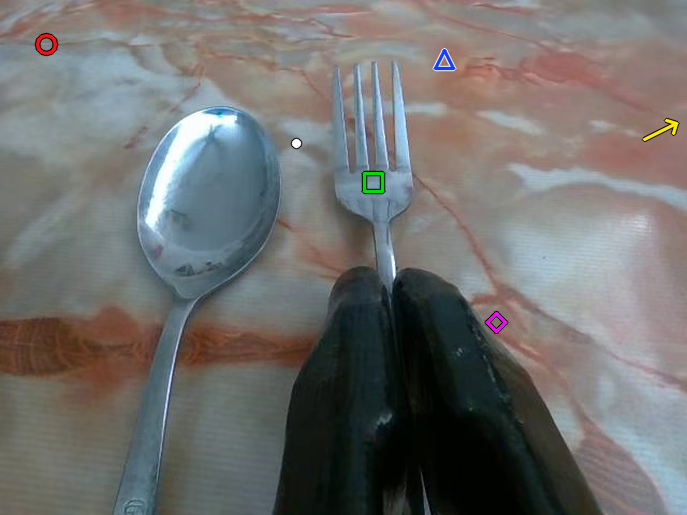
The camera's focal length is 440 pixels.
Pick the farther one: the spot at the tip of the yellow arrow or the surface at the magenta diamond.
the spot at the tip of the yellow arrow
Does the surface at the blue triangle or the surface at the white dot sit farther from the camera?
the surface at the blue triangle
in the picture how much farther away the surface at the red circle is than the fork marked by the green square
about 2.5 in
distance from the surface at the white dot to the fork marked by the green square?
about 1.4 in
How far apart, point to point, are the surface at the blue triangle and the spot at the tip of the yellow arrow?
about 3.6 in
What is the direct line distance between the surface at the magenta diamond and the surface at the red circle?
about 9.1 in
